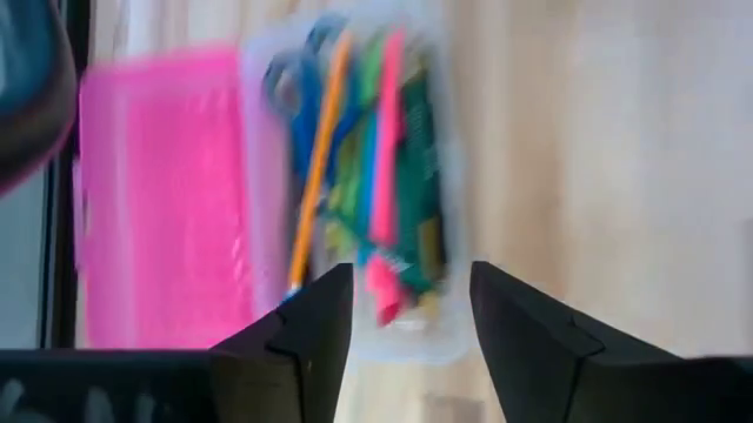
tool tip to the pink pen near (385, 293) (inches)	4.9
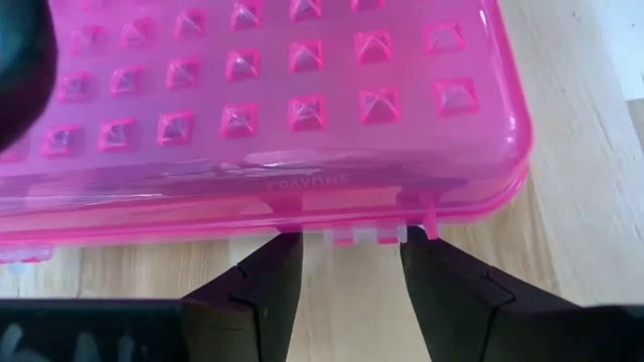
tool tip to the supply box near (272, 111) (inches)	2.0
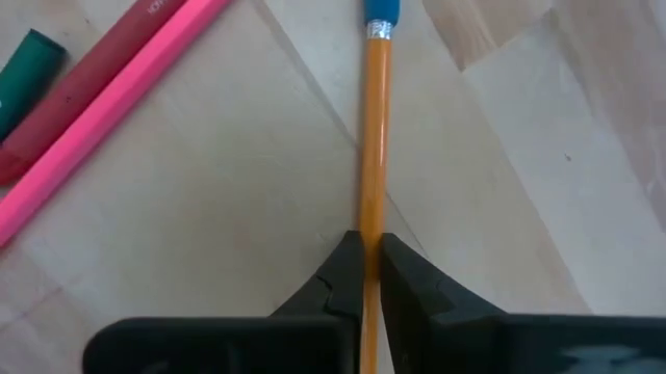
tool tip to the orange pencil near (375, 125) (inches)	1.6
